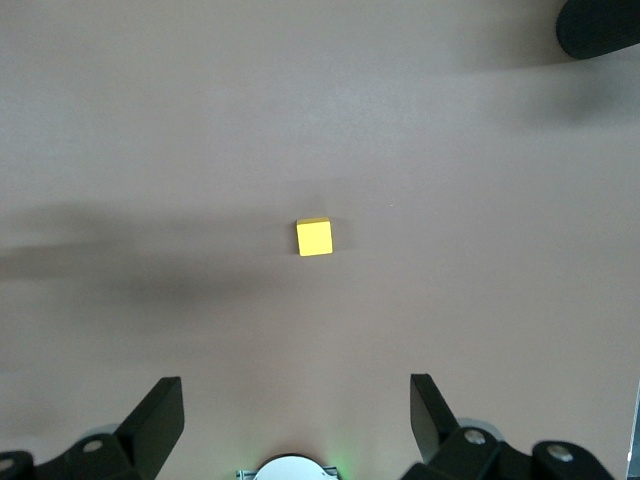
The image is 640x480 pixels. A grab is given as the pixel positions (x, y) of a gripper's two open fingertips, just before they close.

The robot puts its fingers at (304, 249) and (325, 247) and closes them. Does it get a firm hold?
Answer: No

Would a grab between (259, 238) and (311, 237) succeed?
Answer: No

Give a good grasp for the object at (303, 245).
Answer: [[292, 235], [335, 232]]

